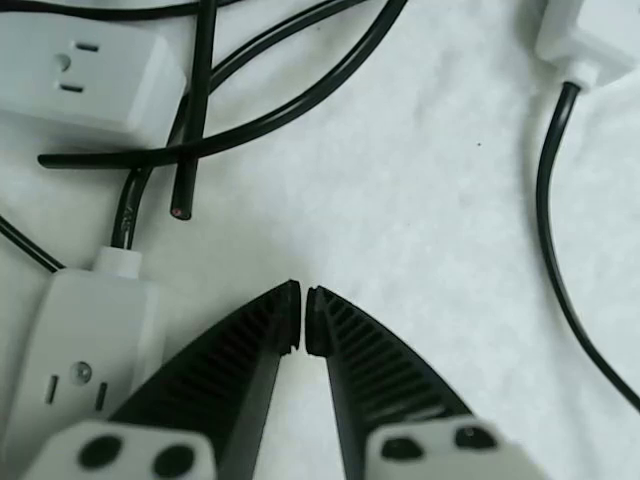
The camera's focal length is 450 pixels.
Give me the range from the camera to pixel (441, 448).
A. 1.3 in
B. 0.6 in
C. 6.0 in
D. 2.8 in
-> D. 2.8 in
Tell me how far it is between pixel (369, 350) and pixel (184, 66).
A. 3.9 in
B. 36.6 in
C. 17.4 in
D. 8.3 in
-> A. 3.9 in
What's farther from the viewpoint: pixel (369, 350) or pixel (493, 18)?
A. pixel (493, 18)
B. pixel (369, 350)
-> A. pixel (493, 18)
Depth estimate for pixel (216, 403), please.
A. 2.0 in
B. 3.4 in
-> B. 3.4 in
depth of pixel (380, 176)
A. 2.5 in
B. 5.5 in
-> B. 5.5 in
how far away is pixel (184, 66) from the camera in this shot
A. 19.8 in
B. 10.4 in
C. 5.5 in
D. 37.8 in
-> C. 5.5 in
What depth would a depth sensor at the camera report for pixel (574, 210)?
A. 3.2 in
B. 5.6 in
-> B. 5.6 in
